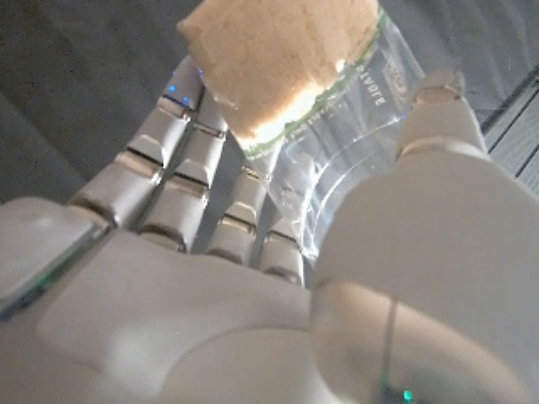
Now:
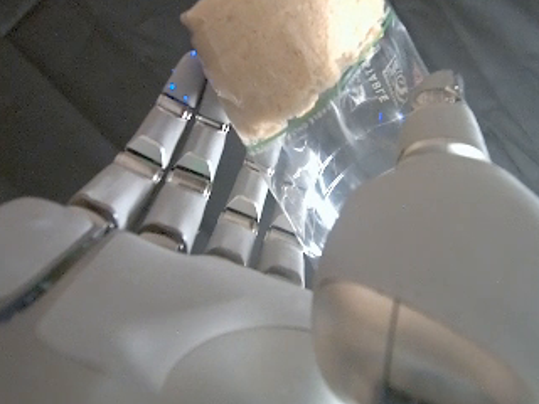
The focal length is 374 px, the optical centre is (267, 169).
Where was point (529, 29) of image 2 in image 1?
[439, 52]
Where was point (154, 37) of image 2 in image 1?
[74, 9]
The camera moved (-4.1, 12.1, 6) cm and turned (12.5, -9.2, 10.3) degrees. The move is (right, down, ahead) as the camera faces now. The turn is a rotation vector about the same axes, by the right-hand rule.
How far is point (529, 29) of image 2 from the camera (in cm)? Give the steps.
In image 1: (439, 52)
Lens distortion: small, but non-square pixels can throw off triangulation
Depth by eye ≈ 74.8 cm
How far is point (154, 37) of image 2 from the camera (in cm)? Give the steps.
In image 1: (74, 9)
Lens distortion: small, but non-square pixels can throw off triangulation
Depth by eye ≈ 49.0 cm
